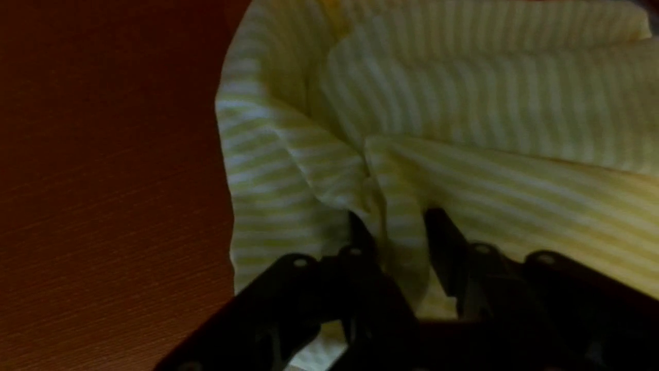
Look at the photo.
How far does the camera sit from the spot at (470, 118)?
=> About 15.3 cm.
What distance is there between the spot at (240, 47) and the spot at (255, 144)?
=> About 3.9 cm.
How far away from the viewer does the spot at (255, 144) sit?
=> About 15.8 cm.
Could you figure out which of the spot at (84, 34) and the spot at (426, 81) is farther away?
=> The spot at (84, 34).
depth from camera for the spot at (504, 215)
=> About 15.7 cm.
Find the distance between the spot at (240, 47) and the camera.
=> About 15.1 cm.
